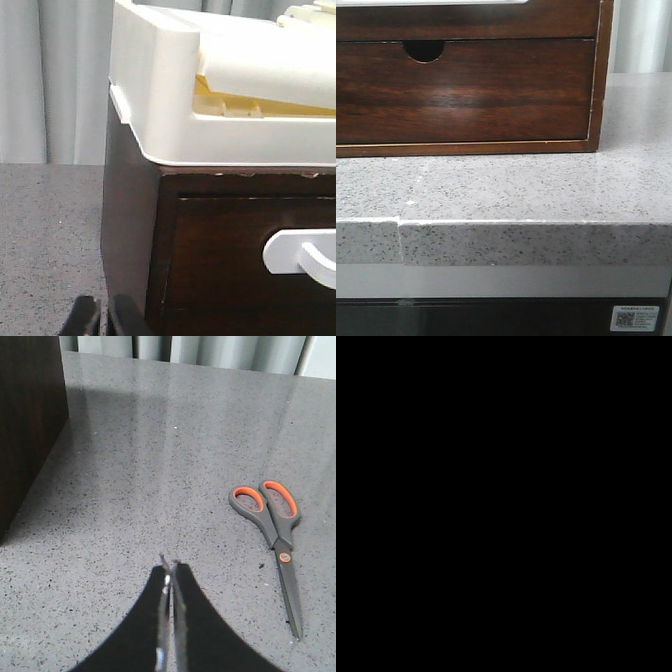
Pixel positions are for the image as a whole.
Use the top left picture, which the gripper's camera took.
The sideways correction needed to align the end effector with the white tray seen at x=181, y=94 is 0.04 meters to the right.
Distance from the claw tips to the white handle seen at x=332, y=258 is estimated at 0.20 meters.
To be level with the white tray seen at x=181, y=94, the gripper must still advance 0.15 meters.
